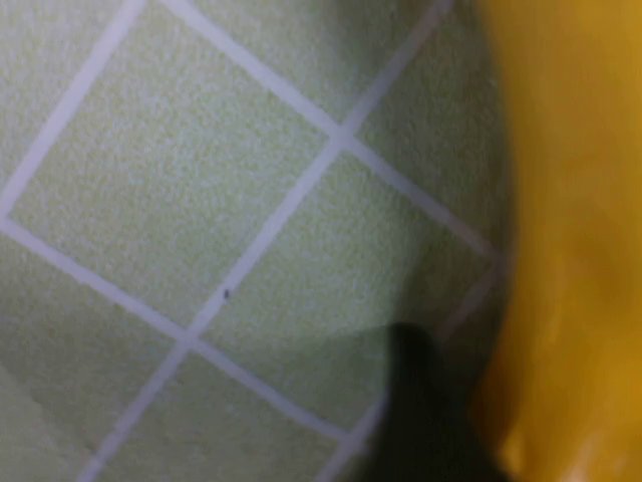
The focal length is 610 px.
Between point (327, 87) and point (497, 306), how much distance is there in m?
0.051

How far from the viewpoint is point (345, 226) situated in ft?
0.356

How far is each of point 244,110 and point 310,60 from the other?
0.014 metres

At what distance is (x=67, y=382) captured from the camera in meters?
0.113

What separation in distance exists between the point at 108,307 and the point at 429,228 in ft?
0.195

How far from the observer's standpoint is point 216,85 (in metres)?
0.101

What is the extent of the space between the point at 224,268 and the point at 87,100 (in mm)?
36

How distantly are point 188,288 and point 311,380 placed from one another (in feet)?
0.096

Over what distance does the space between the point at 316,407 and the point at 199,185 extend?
48 mm

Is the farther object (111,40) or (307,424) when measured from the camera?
(307,424)

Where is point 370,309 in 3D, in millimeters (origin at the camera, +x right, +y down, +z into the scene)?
(10, 10, 113)

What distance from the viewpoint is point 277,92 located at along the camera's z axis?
0.102m

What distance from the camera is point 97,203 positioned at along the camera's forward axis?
105 mm

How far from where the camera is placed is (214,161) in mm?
104

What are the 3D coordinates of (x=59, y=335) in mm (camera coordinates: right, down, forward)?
(-47, 15, 111)

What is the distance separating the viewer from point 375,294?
112 millimetres

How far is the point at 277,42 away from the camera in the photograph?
0.327ft

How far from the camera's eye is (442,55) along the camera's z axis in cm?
10.2

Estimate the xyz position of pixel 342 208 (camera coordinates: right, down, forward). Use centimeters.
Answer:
(0.4, -0.8, 10.8)
